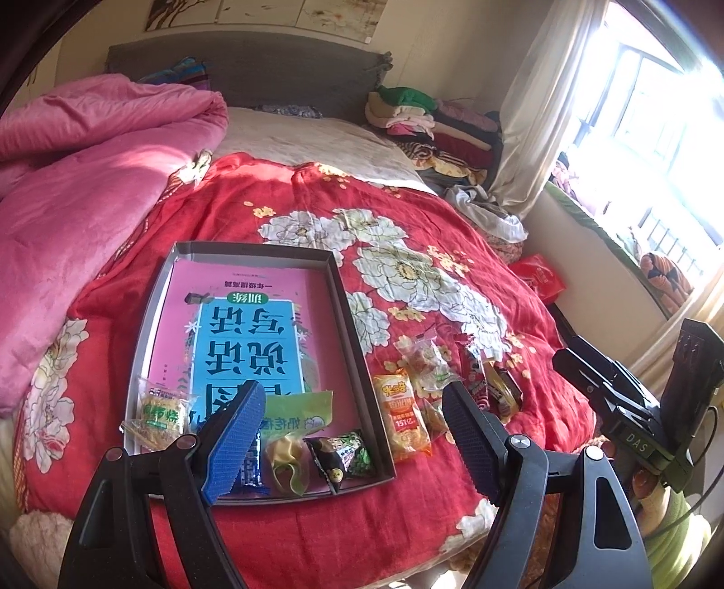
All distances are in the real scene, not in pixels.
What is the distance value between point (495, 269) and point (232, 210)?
543 millimetres

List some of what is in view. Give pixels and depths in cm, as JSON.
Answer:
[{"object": "grey shallow box", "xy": [349, 317], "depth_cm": 31.5}, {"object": "yellow-green noodle pack", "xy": [161, 415], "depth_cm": 17.2}, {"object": "orange rice-cracker pack", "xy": [401, 415], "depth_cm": 25.6}, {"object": "blue pack", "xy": [249, 471], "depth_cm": 17.8}]

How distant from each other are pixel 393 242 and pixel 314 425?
37.0cm

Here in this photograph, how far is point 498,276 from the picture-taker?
1.774 ft

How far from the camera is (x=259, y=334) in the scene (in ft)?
0.958

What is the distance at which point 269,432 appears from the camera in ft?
0.721

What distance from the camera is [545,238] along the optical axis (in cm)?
147.1

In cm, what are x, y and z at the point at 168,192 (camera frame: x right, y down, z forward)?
(-34.7, -21.8, 39.7)

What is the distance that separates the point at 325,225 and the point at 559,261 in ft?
5.330

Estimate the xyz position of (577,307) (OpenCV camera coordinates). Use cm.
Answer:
(134.7, -1.6, 131.2)

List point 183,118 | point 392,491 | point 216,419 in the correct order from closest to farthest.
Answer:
point 216,419, point 392,491, point 183,118

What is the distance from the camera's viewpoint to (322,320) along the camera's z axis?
33.4 cm

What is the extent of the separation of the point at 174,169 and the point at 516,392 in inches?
28.65

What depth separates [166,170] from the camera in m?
0.415

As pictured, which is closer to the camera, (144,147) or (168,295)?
(168,295)

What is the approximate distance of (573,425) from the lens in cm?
32.3

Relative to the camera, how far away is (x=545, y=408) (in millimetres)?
334

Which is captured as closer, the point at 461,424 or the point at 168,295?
the point at 461,424
